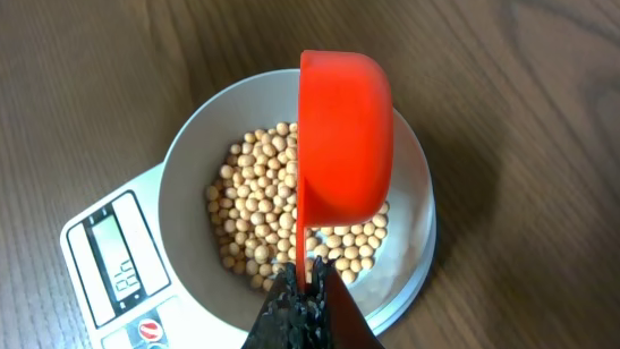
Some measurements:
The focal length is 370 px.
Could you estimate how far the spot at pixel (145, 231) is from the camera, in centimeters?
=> Depth: 22.3 cm.
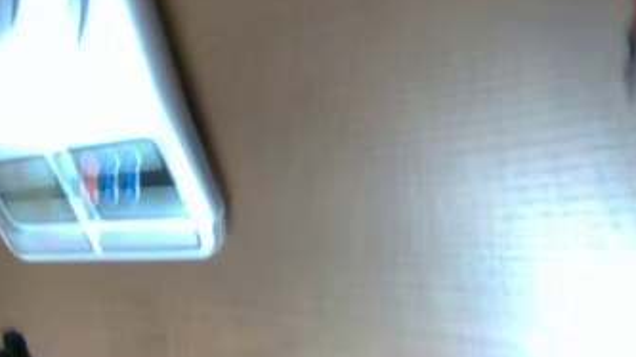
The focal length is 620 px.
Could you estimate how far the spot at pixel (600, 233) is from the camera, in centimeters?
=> Depth: 20.9 cm.
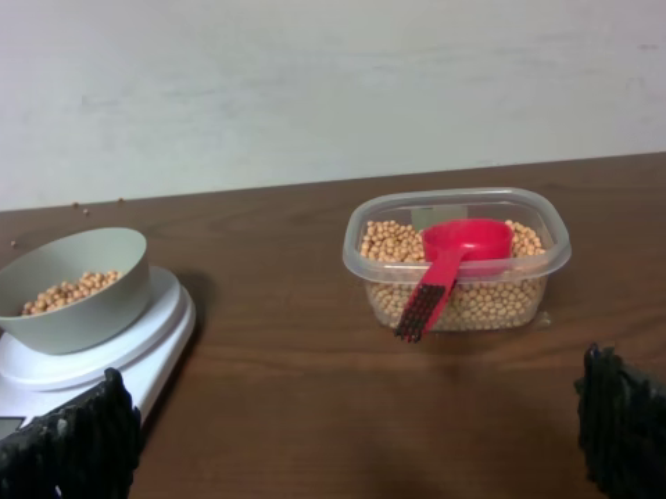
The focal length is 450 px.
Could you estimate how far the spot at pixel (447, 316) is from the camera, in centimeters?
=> Depth: 32.8 cm.
